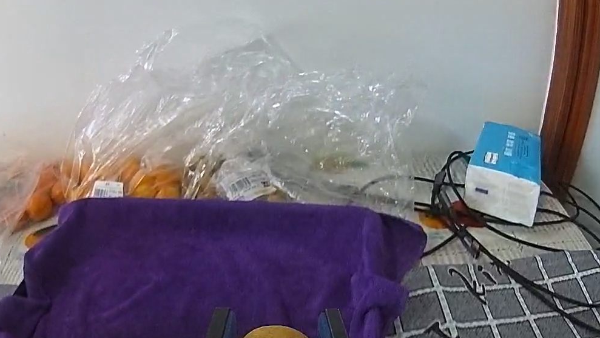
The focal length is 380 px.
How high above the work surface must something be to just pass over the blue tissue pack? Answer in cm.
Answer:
about 5.3 cm
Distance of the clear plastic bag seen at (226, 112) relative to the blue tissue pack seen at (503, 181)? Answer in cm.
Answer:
about 32.3 cm
